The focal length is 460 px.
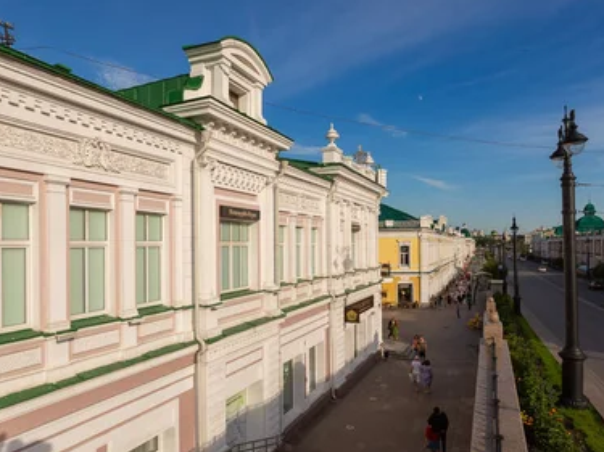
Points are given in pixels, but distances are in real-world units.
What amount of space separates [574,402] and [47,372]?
33.7 feet

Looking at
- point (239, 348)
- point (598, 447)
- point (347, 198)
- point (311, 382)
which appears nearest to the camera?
point (598, 447)

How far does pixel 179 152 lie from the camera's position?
9015 millimetres

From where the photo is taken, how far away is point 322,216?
1604 cm

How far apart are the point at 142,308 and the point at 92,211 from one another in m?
1.95

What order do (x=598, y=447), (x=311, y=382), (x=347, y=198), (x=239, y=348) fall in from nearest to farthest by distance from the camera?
(x=598, y=447), (x=239, y=348), (x=311, y=382), (x=347, y=198)

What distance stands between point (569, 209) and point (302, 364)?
8.39m

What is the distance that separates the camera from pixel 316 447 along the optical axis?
12053mm

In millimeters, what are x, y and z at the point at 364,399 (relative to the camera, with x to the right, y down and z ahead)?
(2162, 6041, 15796)

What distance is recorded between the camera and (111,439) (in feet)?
23.8

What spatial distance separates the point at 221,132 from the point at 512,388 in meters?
8.86

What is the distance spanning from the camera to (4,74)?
5.83m

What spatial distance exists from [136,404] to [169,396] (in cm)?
87

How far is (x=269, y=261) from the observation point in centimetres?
1198

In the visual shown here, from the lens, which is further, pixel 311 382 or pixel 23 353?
pixel 311 382

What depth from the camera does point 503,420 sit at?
8.44m

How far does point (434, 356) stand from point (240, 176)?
1540 cm

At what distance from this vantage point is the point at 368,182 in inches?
775

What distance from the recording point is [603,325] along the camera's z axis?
1082 inches

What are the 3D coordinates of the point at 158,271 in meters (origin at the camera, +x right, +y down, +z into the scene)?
(-2.74, 0.86, 8.72)

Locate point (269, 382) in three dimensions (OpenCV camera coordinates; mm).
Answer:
(-827, 3955, 11506)

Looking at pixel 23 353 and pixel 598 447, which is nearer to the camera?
pixel 23 353

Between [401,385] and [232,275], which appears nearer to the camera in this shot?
[232,275]
